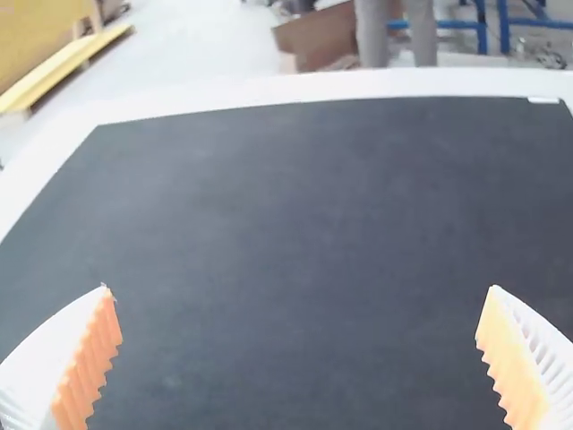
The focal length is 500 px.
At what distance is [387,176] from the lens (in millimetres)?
692

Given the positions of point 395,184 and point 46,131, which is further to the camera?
point 46,131

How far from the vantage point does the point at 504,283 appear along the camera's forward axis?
49.8 centimetres

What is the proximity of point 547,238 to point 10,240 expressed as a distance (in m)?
0.856

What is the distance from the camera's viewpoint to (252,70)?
11.156 feet

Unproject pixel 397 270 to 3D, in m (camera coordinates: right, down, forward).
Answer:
(0.118, 0.051, 0.548)

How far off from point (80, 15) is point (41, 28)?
61.6 cm

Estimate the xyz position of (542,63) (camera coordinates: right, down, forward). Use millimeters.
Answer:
(1706, -1116, 2795)

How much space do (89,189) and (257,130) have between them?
327 mm

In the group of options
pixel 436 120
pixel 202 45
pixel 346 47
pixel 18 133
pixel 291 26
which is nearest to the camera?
pixel 436 120

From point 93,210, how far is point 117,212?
0.190ft

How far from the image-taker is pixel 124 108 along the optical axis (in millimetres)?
1114

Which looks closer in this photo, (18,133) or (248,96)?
(248,96)

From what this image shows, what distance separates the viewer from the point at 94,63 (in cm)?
469.6

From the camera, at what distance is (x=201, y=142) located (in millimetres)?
879

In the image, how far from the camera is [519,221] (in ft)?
1.865

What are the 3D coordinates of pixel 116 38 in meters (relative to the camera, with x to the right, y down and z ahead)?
(-2.113, -2.249, 5.165)

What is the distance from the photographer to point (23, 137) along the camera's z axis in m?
3.599

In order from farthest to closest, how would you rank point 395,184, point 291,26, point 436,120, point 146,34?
point 146,34 > point 291,26 > point 436,120 > point 395,184

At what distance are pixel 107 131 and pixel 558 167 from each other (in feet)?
3.003

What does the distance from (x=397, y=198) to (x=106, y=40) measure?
5.174 metres

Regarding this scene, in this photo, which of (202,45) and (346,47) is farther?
(202,45)

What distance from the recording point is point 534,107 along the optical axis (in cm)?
78.5
